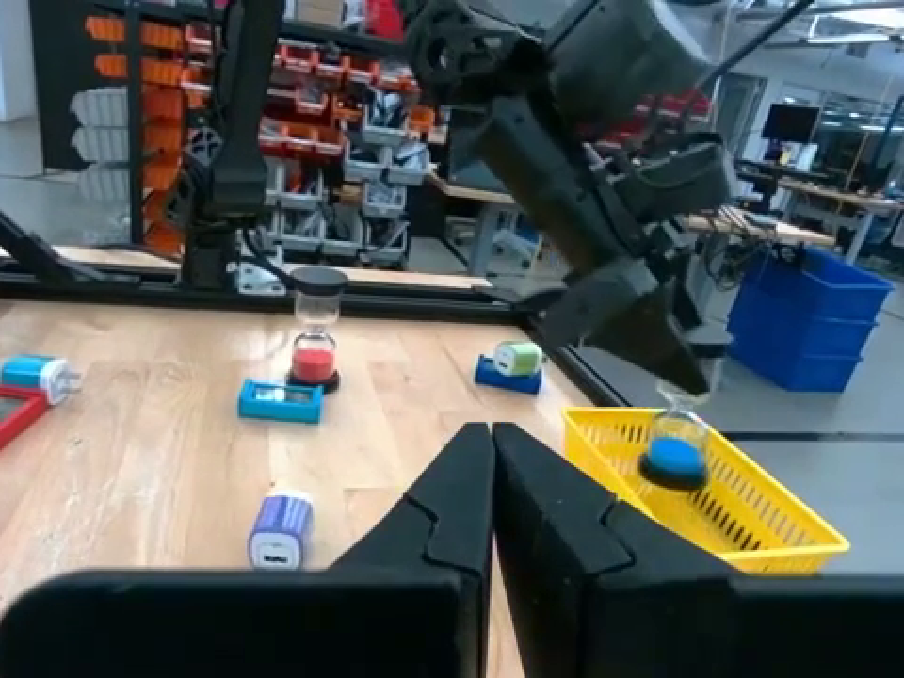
If this photo were flipped top-to-bottom, would the small hourglass seen at (319, 281) be to the right or left of the red digital timer seen at (8, 407)?
Answer: right
If the red digital timer seen at (8, 407) were moved slightly rightward in the frame, would it get farther from the small hourglass seen at (319, 281) in the image?
Answer: no
Rotate this image 180 degrees: would the red digital timer seen at (8, 407) then appear higher than the small hourglass seen at (319, 281)?
Answer: yes
